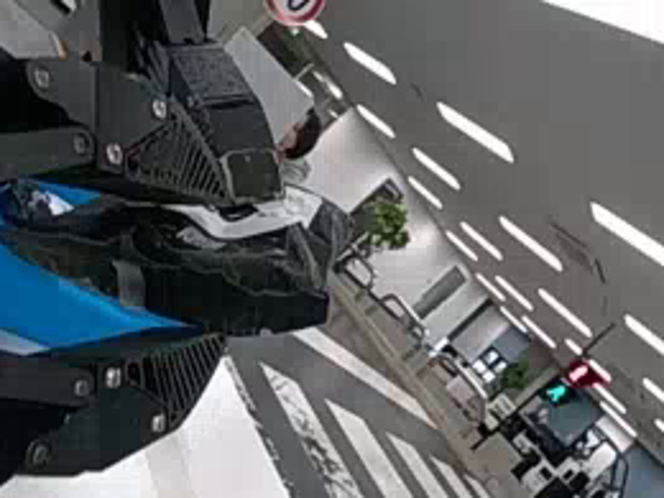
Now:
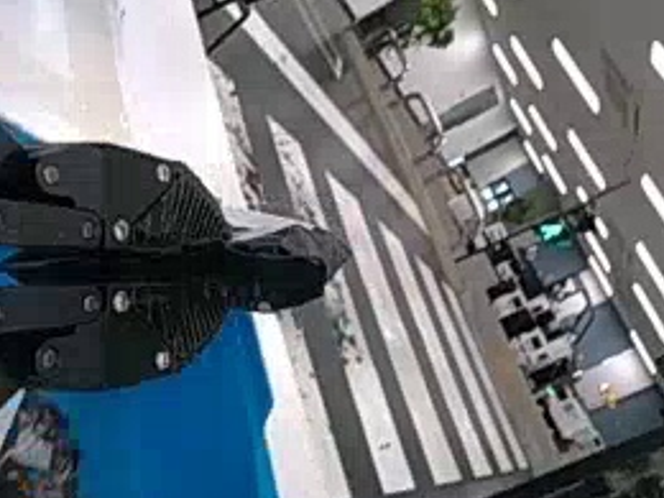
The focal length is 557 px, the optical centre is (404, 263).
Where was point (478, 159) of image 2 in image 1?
[462, 336]
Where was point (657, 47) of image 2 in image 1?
[596, 207]
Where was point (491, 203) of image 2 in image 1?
[486, 374]
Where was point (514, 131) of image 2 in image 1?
[488, 301]
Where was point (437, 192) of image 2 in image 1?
[433, 382]
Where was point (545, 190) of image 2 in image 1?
[535, 349]
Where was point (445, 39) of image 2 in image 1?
[402, 240]
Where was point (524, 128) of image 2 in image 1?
[497, 296]
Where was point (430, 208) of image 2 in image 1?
[429, 398]
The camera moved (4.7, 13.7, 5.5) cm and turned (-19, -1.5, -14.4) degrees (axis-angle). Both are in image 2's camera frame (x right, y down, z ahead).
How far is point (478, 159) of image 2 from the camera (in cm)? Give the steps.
Same point in image 1: (462, 336)
Lens distortion: small
Without the rotation = (462, 336) rotated by (19, 1.5, 14.4) degrees = (480, 166)
Disparity in y = 166 - 159 = 7 px, too small to triangulate
Depth ≈ 752.6 cm
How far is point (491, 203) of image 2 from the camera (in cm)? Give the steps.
Same point in image 1: (486, 374)
Lens distortion: small
Without the rotation = (486, 374) rotated by (19, 1.5, 14.4) degrees = (493, 208)
Disparity in y = 208 - 203 = 5 px, too small to triangulate
Depth ≈ 762.4 cm
